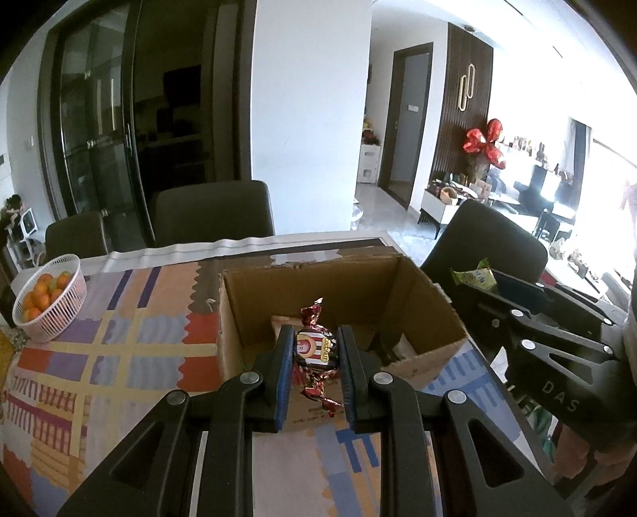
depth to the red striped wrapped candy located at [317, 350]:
10.9 cm
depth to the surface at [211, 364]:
31.9 cm
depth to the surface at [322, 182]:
131.9 cm
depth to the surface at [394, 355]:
28.6 cm
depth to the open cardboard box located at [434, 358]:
19.6 cm
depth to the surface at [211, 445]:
4.6 cm
